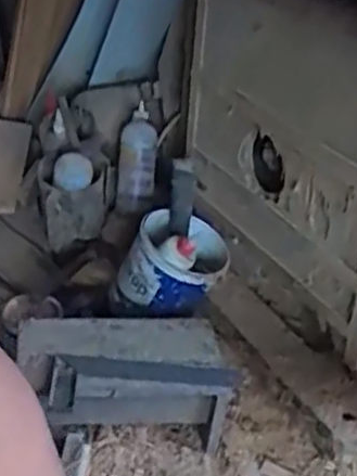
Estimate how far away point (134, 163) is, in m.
1.810
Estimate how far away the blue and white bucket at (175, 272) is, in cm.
153.8
